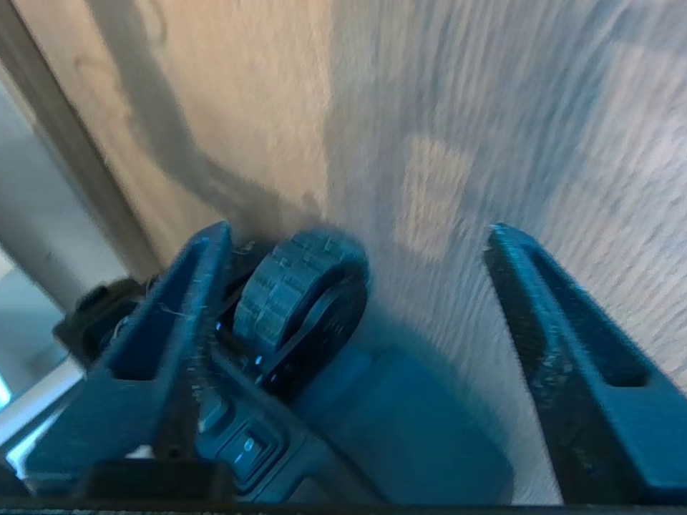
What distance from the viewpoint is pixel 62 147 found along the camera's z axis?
0.78m

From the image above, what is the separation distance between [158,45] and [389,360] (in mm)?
387

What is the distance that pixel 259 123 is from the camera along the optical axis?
42.8cm

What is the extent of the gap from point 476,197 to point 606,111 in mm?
99

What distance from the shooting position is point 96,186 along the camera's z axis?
0.86 meters

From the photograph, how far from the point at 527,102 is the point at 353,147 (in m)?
0.15

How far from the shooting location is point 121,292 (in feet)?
1.30

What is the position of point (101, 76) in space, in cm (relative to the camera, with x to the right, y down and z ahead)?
(-32.4, -24.2, 60.4)

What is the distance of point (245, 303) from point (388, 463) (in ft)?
0.58

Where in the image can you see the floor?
[581, 143]

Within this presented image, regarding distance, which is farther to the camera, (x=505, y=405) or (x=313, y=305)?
(x=505, y=405)

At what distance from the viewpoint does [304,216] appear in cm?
48.0

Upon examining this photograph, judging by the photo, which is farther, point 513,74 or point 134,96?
point 134,96

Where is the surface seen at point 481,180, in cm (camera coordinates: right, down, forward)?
(8.7, -4.9, 29.8)

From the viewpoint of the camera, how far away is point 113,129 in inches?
27.78

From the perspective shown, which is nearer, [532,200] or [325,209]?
[532,200]

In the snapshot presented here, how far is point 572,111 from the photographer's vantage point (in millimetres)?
233

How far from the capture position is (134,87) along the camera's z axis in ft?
1.83
